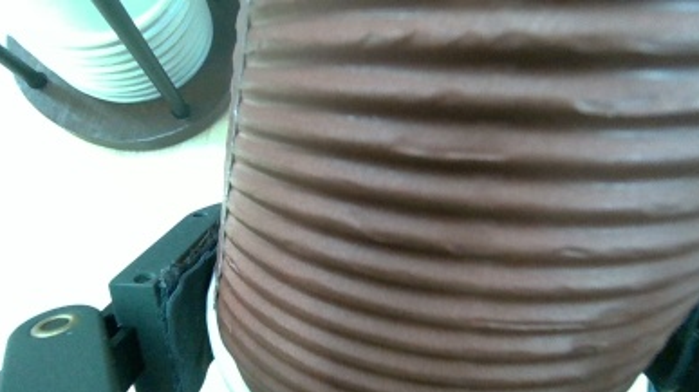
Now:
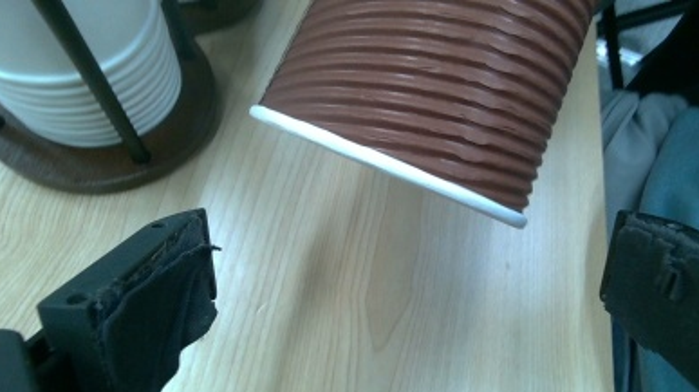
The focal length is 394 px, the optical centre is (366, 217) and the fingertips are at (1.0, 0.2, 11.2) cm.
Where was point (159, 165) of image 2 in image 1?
[200, 119]
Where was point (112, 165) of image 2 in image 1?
[155, 120]
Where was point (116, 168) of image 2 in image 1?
[158, 124]
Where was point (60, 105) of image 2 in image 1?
[100, 65]
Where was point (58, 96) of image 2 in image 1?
[98, 56]
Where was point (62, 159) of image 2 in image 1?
[107, 116]
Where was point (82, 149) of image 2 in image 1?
[124, 104]
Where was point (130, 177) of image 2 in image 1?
[173, 133]
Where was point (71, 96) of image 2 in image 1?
[110, 56]
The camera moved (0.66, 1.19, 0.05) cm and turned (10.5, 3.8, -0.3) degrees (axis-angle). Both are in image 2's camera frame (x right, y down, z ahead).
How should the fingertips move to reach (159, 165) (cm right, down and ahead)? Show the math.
In image 1: (200, 119)
Lens distortion: small
Corrected for the turn = (200, 119) rotated by (-10.5, -3.8, 0.3) degrees = (174, 190)
Shift in y = 190 - 165 = 25 px
Pixels from centre = 190 - 217 = -27 px
Depth = (focal length * move down - pixels from centre * move ahead) / shift = (394 * 1.19 - (-27) * 0.05) / 25 = (468.86 - (-1.35)) / 25 = 470.21 / 25 = 18.8 cm
Right of the camera = (x - centre x) * depth / focal length = (159 - 366) * 18.8 / 394 = -9.9 cm
Down from the camera = (y - centre y) * depth / focal length = (165 - 217) * 18.8 / 394 = -2.5 cm
From the fingertips = (right, down, depth) - fingertips = (-9.9, -2.5, 18.8) - (1.0, 0.2, 11.2) = (-10.9, -2.7, 7.6) cm
Between the fingers? no
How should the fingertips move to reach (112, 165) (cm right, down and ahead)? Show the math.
In image 1: (155, 120)
Lens distortion: small
Corrected for the turn = (155, 120) rotated by (-10.5, -3.8, 0.3) degrees = (127, 191)
Shift in y = 191 - 165 = 26 px
Pixels from centre = 191 - 217 = -26 px
Depth = (focal length * move down - pixels from centre * move ahead) / shift = (394 * 1.19 - (-26) * 0.05) / 26 = (468.86 - (-1.3)) / 26 = 470.16 / 26 = 18.1 cm
Right of the camera = (x - centre x) * depth / focal length = (112 - 366) * 18.1 / 394 = -11.7 cm
Down from the camera = (y - centre y) * depth / focal length = (165 - 217) * 18.1 / 394 = -2.4 cm
From the fingertips = (right, down, depth) - fingertips = (-11.7, -2.4, 18.1) - (1.0, 0.2, 11.2) = (-12.7, -2.6, 6.9) cm
Between the fingers? no
